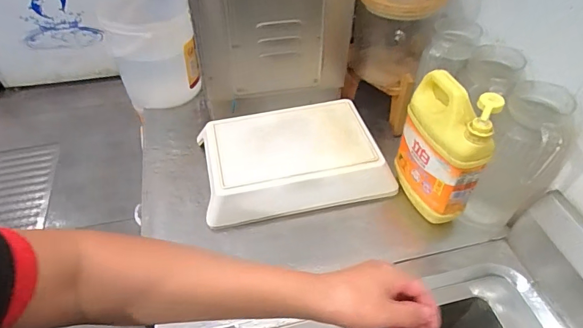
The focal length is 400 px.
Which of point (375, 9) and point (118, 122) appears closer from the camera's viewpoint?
point (375, 9)

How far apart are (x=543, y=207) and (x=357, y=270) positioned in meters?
0.367

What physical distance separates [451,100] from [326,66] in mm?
268

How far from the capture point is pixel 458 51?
0.655m

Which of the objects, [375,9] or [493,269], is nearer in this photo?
[493,269]

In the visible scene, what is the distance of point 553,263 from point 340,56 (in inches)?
19.07

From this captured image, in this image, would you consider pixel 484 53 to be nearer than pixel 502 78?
No

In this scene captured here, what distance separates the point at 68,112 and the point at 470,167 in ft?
5.684

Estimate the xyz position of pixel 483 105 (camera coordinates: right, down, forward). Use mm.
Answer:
(235, -72, 487)

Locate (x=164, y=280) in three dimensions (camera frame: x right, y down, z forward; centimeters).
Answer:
(-10.2, 9.4, 32.1)

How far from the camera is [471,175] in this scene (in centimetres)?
56.5

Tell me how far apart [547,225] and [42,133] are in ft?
6.194

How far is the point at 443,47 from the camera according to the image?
63.0 cm

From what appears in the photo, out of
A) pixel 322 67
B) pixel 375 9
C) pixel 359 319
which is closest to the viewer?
pixel 359 319

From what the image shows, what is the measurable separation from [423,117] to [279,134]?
0.271 meters

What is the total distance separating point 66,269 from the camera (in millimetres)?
300

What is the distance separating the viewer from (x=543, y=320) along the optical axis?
56.0cm

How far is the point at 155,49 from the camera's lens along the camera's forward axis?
0.766 metres

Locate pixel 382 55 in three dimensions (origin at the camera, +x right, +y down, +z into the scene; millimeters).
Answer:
(184, -220, 801)

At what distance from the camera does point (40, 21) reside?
172.4 cm

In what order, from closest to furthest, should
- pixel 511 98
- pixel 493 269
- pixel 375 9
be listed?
pixel 511 98 → pixel 493 269 → pixel 375 9

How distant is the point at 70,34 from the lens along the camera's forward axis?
69.66 inches

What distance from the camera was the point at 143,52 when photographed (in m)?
0.765
